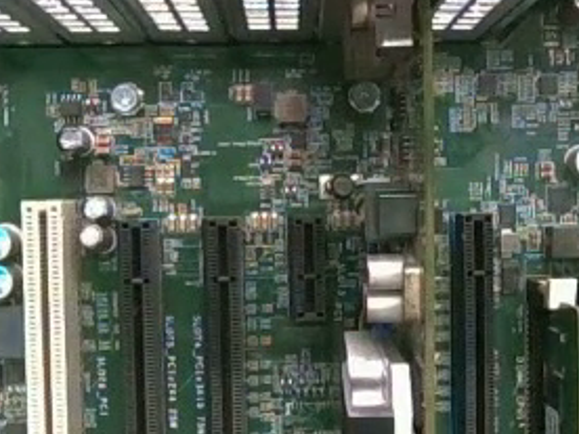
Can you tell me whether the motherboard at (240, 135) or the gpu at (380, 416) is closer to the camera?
gpu
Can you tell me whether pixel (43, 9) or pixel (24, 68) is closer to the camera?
pixel (43, 9)
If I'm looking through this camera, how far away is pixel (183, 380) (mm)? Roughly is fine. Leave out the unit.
207
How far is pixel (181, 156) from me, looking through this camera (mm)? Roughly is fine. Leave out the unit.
207
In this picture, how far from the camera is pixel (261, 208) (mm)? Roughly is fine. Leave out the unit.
207
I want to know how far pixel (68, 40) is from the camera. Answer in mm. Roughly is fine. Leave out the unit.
202
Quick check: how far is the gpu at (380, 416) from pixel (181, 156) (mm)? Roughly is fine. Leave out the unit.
96
